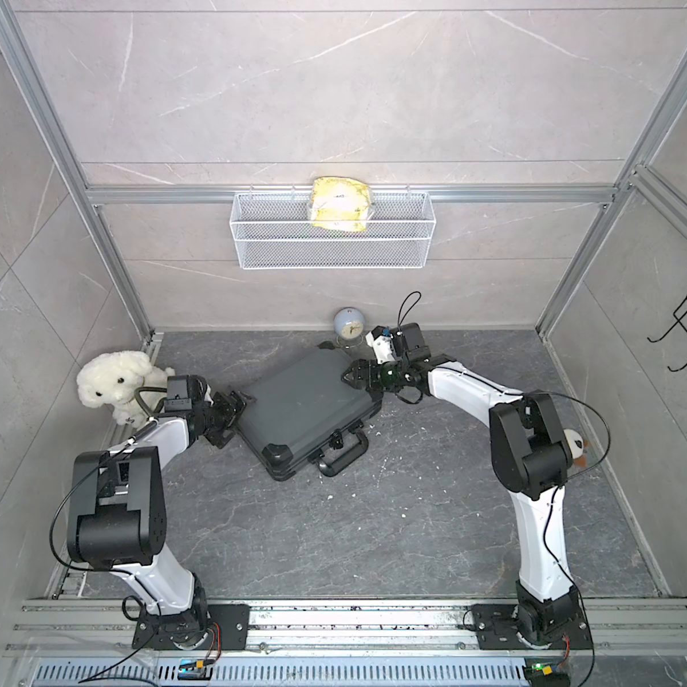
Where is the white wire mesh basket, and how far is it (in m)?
(264, 233), 0.906 m
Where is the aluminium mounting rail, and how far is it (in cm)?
(45, 627), 76.5 cm
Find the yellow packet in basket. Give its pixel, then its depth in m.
(339, 204), 0.877 m
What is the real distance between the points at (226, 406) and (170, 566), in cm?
34.2
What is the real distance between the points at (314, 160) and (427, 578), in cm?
88.3
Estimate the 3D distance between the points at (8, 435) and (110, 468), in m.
0.366
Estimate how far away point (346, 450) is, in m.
0.971
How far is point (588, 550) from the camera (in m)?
0.842
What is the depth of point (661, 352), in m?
0.861
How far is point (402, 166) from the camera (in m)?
0.905
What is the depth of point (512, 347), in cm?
120.1
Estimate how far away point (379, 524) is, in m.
0.877
